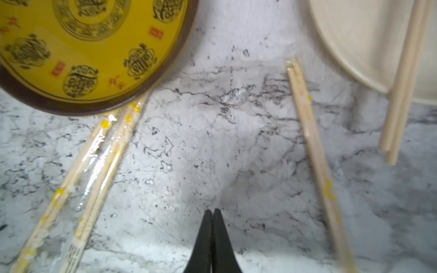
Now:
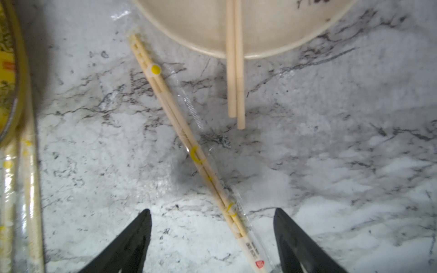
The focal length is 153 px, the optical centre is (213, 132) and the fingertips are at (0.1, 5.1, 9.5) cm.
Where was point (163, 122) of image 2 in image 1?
[279, 133]
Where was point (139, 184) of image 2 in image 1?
[231, 189]
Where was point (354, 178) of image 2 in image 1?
out of view
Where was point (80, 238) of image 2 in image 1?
[140, 230]
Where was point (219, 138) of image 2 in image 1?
[330, 166]
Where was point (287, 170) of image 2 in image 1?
[391, 220]
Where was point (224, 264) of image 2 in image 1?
out of view
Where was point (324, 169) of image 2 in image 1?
[428, 231]
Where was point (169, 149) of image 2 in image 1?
[277, 161]
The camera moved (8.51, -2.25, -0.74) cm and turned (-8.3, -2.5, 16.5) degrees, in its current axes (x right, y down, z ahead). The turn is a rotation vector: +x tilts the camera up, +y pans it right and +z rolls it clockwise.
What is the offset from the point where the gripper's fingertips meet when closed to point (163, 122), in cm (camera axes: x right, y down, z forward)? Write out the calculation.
Same point in image 1: (279, 133)
Lens distortion: small
With the camera's turn undone = (279, 133) rotated by (8.3, 2.5, -16.5) degrees = (283, 90)
Parallax in x = 283 - 163 = 120 px
Pixels from centre = 283 - 213 = 70 px
Depth = (focal length * move right - pixels from centre * move ahead) / parallax = (153 * 8.51 - 70 * (-0.74)) / 120 = (1302.03 - (-51.8)) / 120 = 1353.83 / 120 = 11.3 cm
Right of the camera = (x - centre x) * depth / focal length = (163 - 213) * 11.3 / 153 = -3.7 cm
Down from the camera = (y - centre y) * depth / focal length = (122 - 132) * 11.3 / 153 = -0.7 cm
Offset = (right, down, depth) - fingertips = (-3.7, -0.7, 11.3) - (0.1, 5.1, 9.5) = (-3.8, -5.8, 1.8) cm
Between the fingers? no
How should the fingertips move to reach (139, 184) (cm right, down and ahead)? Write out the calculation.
Same point in image 1: (231, 189)
Lens distortion: small
With the camera's turn undone = (231, 189) rotated by (8.3, 2.5, -16.5) degrees = (249, 157)
Parallax in x = 249 - 139 = 110 px
Pixels from centre = 249 - 213 = 36 px
Depth = (focal length * move right - pixels from centre * move ahead) / parallax = (153 * 8.51 - 36 * (-0.74)) / 110 = (1302.03 - (-26.64)) / 110 = 1328.67 / 110 = 12.1 cm
Right of the camera ≈ -5.8 cm
Down from the camera ≈ 3.9 cm
Offset = (right, down, depth) - fingertips = (-5.8, 3.9, 12.1) - (0.1, 5.1, 9.5) = (-5.9, -1.2, 2.6) cm
Between the fingers? no
